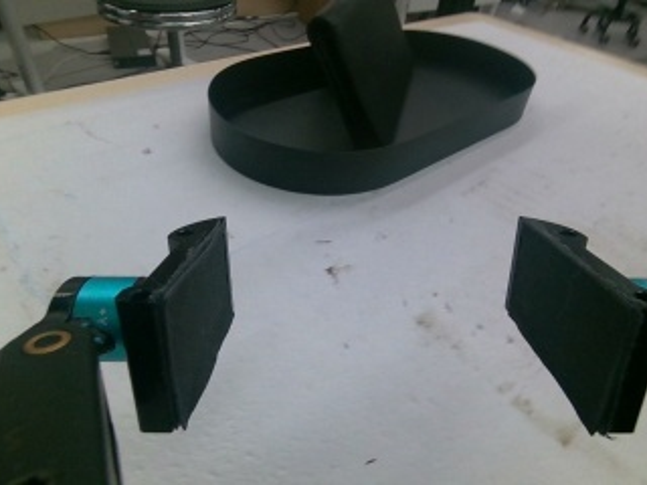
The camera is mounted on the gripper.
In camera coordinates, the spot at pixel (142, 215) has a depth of 24.1 centimeters.
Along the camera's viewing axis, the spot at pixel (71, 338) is 6.8 centimeters out.
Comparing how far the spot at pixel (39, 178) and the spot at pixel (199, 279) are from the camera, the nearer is the spot at pixel (199, 279).
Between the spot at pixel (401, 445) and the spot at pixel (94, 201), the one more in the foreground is the spot at pixel (401, 445).
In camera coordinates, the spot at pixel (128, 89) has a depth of 35.4 centimeters.
